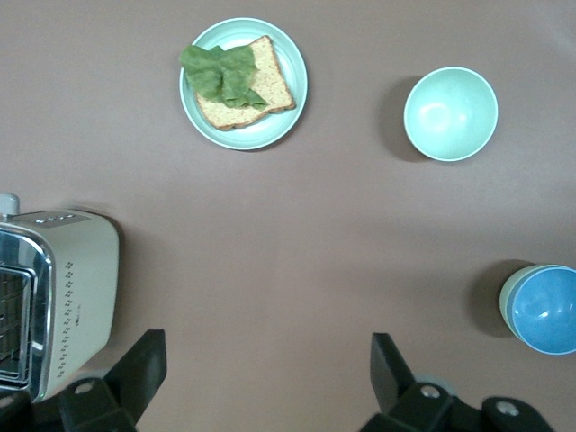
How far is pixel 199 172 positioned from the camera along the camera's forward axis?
0.584 meters

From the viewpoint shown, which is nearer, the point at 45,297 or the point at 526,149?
the point at 45,297

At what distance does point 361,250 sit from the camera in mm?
589

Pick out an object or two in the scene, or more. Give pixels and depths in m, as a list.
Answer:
- green bowl (507,293): 0.544 m

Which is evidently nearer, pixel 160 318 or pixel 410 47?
pixel 410 47

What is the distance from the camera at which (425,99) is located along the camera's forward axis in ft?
1.768

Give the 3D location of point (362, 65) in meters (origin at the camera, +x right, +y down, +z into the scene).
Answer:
(0.113, -0.246, 0.552)

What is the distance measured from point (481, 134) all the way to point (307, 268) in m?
0.342

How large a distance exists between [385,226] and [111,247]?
17.77 inches

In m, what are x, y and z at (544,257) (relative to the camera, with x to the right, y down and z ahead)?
(0.424, 0.064, 0.578)

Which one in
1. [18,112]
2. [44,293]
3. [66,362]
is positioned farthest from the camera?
[18,112]

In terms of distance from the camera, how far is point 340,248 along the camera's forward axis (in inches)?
23.22

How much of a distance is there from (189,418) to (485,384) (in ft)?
1.760

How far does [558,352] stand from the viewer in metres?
0.528

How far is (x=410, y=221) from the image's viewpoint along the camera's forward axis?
1.902 ft

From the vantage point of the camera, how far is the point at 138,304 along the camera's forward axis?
0.616m

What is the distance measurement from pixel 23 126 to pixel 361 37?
578 millimetres

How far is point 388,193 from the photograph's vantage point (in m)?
0.576
